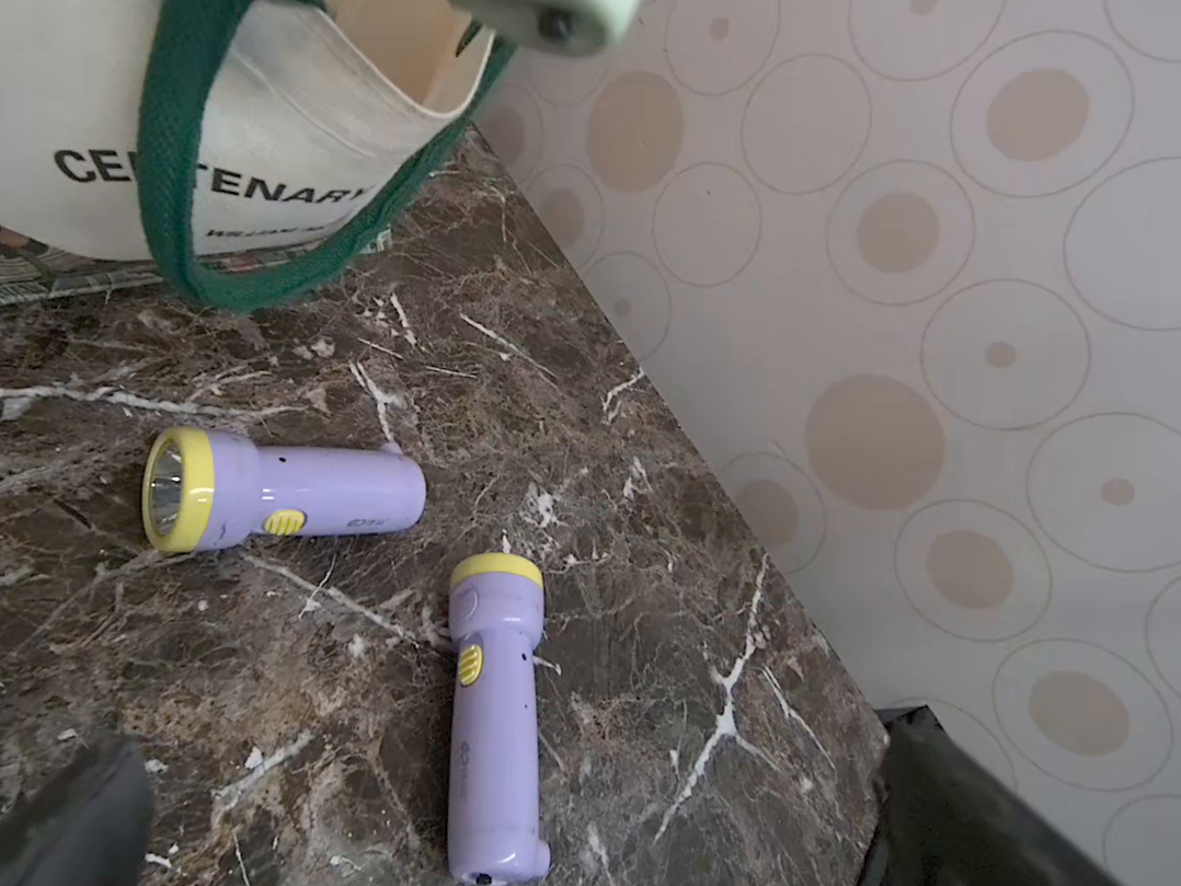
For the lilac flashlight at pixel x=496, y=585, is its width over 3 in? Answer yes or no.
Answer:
No
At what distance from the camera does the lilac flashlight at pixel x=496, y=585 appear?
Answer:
About 13.3 in
